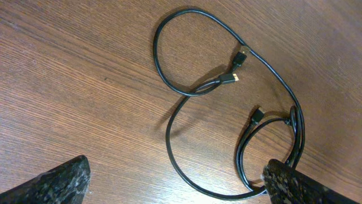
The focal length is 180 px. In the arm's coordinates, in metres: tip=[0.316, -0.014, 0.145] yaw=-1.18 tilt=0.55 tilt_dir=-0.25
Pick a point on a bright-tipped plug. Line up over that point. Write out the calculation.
Bright-tipped plug: at (233, 76)
Spot straight below the gripper: (139, 124)
Offset right in the picture ≈ 0.139 m
Offset up in the picture ≈ 0.070 m
Picture right, in the arm's axes = (cos(yaw), sin(yaw)) = (cos(-1.18), sin(-1.18)) = (0.381, -0.925)
Picture up, in the arm's axes = (-sin(yaw), cos(yaw)) = (0.925, 0.381)
Move = offset right * picture right + offset up * picture up = 0.139 * (0.381, -0.925) + 0.070 * (0.925, 0.381) = (0.118, -0.102) m
Target = tip + move = (0.316, -0.014) + (0.118, -0.102) = (0.434, -0.116) m
Distance to move = sqrt(0.118^2 + (-0.102)^2) = 0.156 m
Lined up before moving (within 0.02 m)? 0.156 >= 0.02, so no
